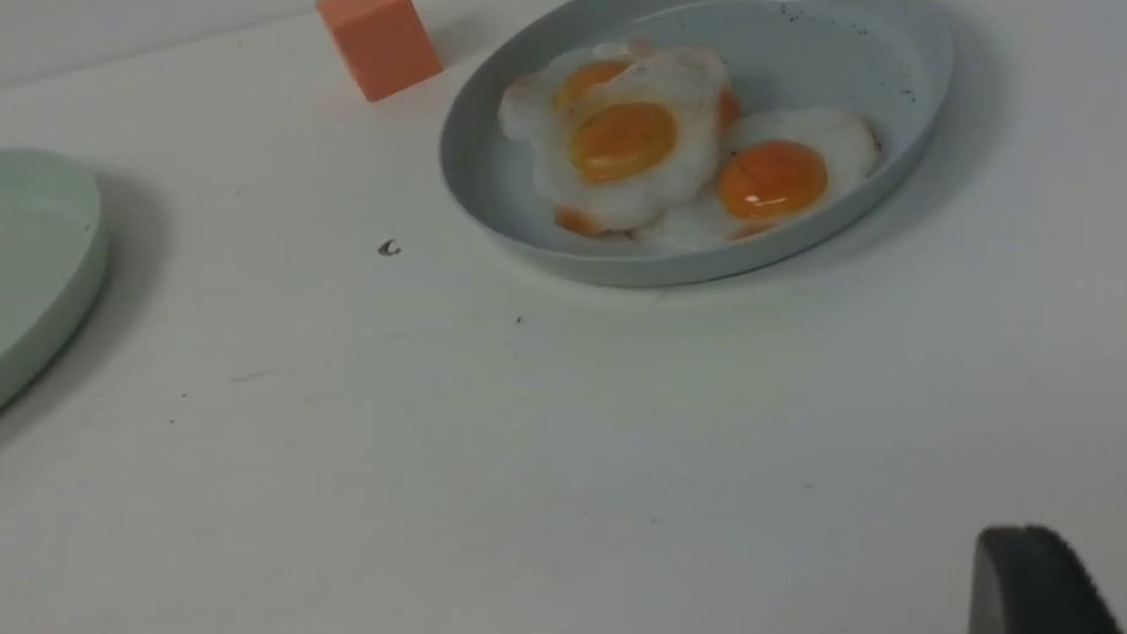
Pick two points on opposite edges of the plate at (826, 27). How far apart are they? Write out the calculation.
Physical size ≈ 18.5 cm
Opposite edges: (446, 183), (953, 56)
Size in pixels = √((953 − 446)² + (183 − 56)²) = 523 px
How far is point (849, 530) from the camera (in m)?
0.280
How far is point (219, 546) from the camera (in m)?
0.324
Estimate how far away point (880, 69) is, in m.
0.416
